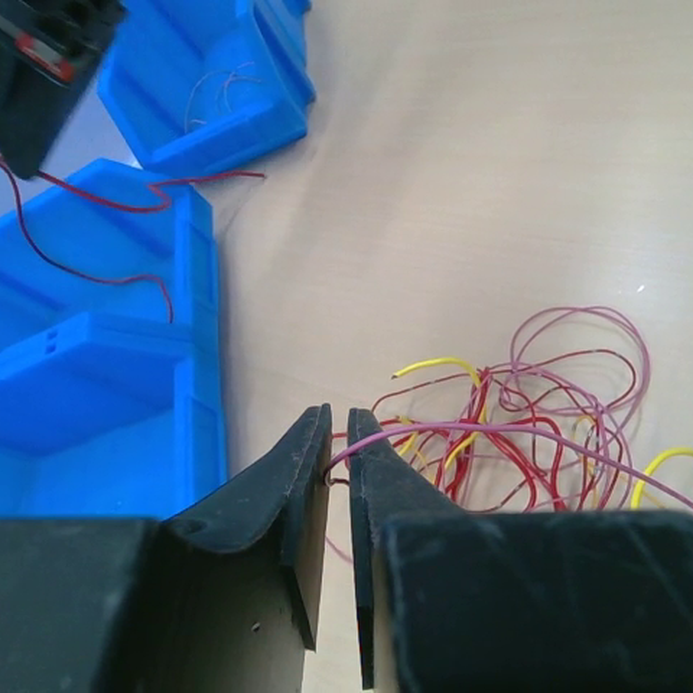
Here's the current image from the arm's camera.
required lateral move for the blue plastic bin @ (91, 417) - left
fingertip plane to the blue plastic bin @ (91, 417) - 15.5 centimetres
